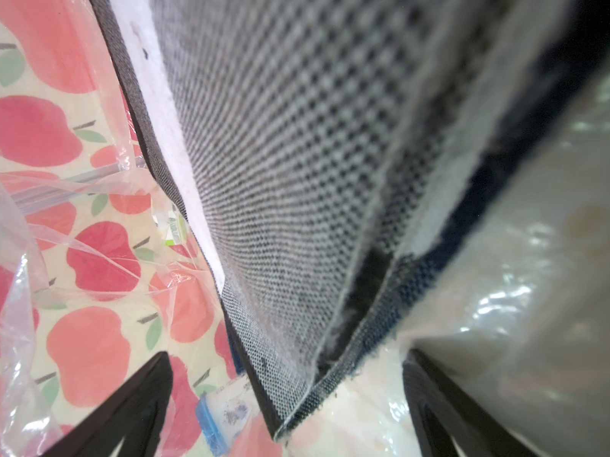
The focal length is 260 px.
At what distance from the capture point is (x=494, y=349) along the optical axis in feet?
0.247

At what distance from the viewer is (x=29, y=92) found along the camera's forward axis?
39.8cm

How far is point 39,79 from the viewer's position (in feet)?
1.283

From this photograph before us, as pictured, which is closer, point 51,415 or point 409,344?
point 409,344

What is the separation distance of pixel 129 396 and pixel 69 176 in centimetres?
74.4

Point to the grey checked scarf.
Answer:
(293,198)

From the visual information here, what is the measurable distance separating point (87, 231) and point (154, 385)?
0.704 metres

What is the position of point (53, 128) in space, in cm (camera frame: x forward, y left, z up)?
(46.5, 50.6, 18.7)

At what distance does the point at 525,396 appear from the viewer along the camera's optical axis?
0.073m

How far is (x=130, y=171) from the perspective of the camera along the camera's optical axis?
25.39 inches

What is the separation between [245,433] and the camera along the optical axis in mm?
431

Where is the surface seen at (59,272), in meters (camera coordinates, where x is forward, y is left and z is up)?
(0.537, 0.563, -0.094)

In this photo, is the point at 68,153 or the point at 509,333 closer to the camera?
the point at 509,333

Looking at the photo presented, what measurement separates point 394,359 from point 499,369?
0.138 feet

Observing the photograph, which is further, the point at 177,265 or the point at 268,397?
the point at 177,265

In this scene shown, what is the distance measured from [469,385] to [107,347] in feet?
2.253

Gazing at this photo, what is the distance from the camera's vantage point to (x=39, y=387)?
0.467 metres

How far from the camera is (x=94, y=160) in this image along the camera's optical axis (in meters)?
0.579
